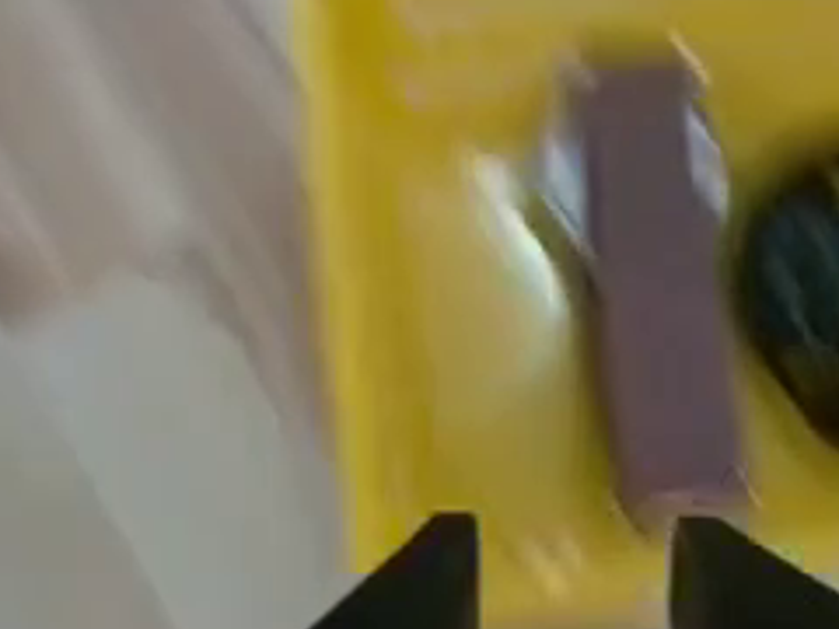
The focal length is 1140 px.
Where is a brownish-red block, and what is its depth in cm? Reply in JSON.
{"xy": [651, 291], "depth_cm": 21.7}
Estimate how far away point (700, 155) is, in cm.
22.1
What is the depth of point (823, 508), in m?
0.224
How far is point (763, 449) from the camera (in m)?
0.230
